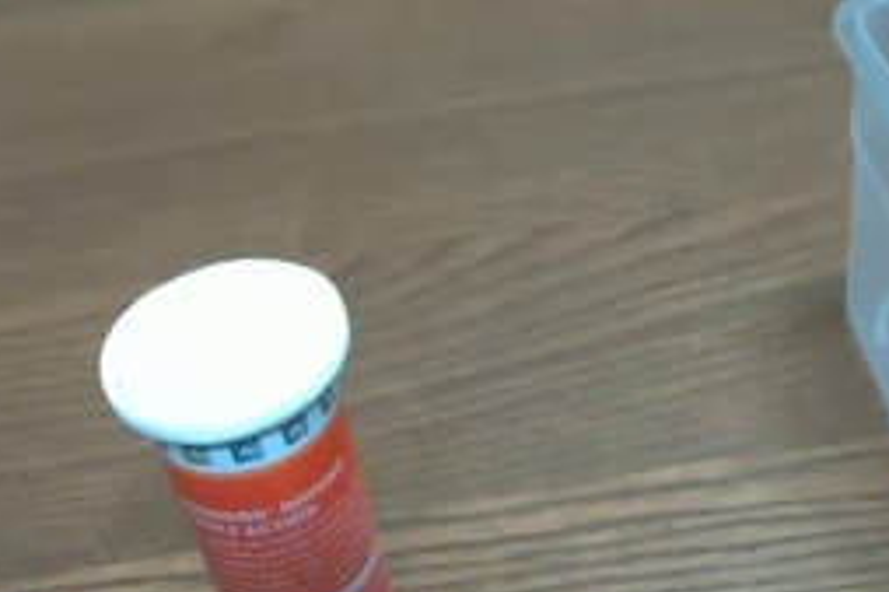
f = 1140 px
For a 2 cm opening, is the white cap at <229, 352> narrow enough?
nope
